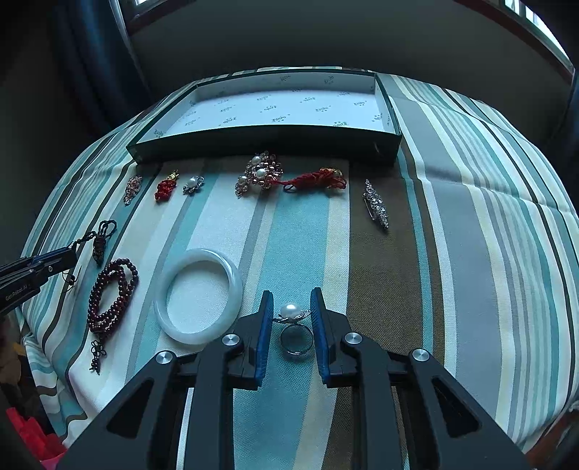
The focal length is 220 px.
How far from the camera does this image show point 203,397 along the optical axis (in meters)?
0.05

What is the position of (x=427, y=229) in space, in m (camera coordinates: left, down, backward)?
(-0.104, -0.010, -0.148)

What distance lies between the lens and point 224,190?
0.19 metres

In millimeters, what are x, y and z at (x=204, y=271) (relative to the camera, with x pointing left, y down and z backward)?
(63, 21, -151)

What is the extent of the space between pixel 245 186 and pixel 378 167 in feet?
0.40

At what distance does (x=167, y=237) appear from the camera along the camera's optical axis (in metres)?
0.17

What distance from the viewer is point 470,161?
18.7 centimetres

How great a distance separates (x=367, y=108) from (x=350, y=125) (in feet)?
0.20

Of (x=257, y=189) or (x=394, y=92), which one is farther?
(x=394, y=92)

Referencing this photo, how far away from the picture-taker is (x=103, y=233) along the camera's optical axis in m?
0.18

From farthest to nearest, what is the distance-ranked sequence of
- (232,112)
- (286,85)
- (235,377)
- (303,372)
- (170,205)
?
(286,85) > (232,112) > (170,205) > (303,372) > (235,377)

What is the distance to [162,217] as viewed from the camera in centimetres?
18.5

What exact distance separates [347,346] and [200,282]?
0.11 m

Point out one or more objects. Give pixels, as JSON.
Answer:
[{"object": "pearl ring", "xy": [291, 318]}]

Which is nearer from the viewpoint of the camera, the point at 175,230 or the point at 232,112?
the point at 175,230

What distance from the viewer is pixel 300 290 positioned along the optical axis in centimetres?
13.7

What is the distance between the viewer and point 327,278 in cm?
13.9

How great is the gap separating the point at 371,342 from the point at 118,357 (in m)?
0.18
